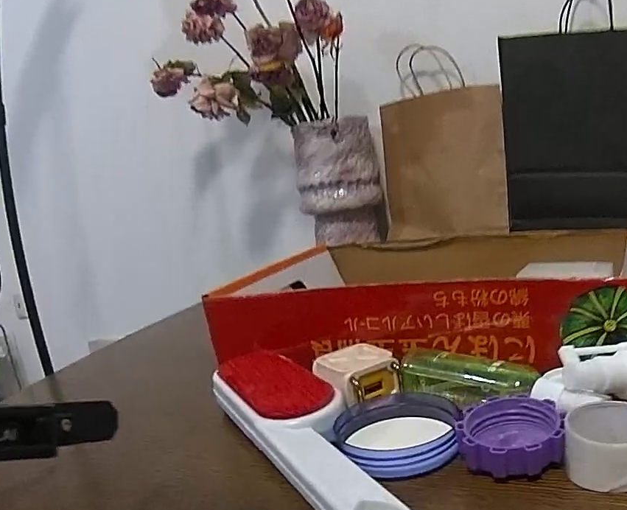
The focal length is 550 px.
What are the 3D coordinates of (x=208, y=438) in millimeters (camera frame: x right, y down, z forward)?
(-69, 113, 331)

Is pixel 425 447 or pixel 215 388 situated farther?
pixel 215 388

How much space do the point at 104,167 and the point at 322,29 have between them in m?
0.771

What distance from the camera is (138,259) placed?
50.66 inches

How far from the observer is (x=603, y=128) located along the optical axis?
24.42 inches

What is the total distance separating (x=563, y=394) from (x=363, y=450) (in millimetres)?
105

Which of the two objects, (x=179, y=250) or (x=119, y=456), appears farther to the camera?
(x=179, y=250)

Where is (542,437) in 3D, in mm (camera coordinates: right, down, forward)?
(101, 79, 218)

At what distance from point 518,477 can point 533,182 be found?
0.539 metres

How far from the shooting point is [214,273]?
116.5 centimetres

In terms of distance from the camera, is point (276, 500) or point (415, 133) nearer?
point (276, 500)

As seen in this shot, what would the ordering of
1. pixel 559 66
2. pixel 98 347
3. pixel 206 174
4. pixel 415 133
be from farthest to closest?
pixel 98 347, pixel 206 174, pixel 415 133, pixel 559 66

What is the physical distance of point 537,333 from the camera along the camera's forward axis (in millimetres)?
319

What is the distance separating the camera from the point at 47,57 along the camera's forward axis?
1365mm

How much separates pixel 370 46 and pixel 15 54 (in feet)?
3.988

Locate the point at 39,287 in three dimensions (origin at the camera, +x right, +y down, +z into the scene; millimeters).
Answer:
(-861, 53, 1572)

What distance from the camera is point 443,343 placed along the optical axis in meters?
0.346

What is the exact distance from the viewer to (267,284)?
483mm

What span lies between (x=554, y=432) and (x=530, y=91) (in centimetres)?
56.9

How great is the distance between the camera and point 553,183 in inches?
26.30

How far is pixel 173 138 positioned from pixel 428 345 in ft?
3.105

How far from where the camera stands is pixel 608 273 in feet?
1.461

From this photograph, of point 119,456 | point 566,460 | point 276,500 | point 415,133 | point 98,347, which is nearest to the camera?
point 566,460
